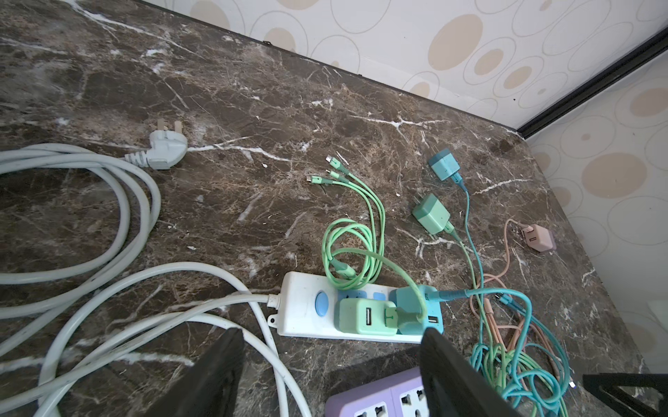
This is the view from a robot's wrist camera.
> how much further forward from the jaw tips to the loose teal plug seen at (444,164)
339 mm ahead.
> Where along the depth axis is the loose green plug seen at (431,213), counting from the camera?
Maybe 346 mm.
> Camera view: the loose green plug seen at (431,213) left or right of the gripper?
My answer: right.
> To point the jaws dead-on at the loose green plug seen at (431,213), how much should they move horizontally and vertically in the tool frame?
The gripper should go 153 mm to the right and 73 mm down.
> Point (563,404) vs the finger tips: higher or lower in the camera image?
Point (563,404) is lower in the camera image.
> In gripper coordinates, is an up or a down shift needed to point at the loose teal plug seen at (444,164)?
In the gripper's frame, the vertical direction toward the loose teal plug seen at (444,164) is down.
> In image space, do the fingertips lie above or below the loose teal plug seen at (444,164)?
In the photo, the fingertips are below the loose teal plug seen at (444,164).
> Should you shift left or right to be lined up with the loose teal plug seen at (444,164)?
Easy: right.
